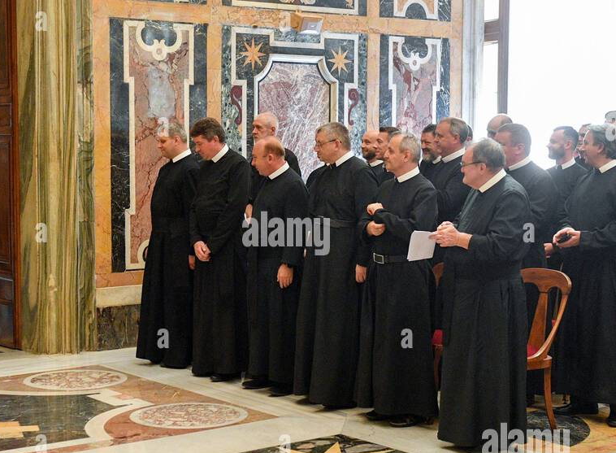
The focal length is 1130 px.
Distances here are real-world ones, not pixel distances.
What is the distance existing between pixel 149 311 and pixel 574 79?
566 cm

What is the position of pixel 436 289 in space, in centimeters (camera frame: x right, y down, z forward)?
(81, 40, 708)

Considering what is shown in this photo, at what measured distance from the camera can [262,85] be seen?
9.96 meters

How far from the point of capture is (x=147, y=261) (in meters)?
8.60

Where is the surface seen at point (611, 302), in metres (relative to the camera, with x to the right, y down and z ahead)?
(1.88, 0.47, 7.02)

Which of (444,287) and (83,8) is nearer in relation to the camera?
(444,287)

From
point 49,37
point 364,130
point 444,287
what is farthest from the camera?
point 364,130

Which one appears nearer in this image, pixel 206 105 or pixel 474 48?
pixel 206 105

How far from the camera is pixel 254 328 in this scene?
7.66 m

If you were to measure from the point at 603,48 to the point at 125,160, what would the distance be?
18.2ft

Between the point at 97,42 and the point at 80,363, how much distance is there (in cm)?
255

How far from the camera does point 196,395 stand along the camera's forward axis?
739cm

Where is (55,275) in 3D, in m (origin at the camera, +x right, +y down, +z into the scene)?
(-1.98, 0.38, 8.81)

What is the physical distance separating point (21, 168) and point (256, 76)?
222 cm

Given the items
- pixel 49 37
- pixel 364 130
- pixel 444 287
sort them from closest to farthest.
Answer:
pixel 444 287
pixel 49 37
pixel 364 130

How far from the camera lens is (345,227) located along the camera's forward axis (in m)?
7.05

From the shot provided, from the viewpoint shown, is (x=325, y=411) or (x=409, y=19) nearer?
(x=325, y=411)

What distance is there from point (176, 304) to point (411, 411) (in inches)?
97.9

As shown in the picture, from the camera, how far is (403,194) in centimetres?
663

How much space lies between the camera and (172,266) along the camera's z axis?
8.41 meters

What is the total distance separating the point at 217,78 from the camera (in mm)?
9646

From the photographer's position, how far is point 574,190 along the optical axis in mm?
7260

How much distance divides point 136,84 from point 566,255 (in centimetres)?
385
